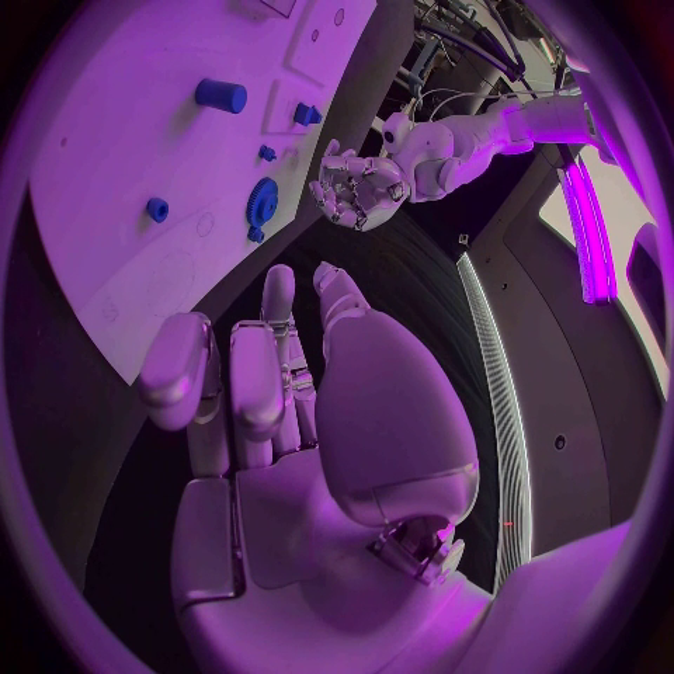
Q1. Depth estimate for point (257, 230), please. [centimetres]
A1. roughly 25.6 cm

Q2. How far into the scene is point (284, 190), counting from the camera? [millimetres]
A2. roughly 288 mm

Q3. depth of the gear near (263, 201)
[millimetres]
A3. roughly 224 mm

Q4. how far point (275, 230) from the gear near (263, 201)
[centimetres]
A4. roughly 12.8 cm

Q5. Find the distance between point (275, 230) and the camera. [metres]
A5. roughly 0.349 m

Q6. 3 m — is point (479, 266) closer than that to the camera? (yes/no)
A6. yes

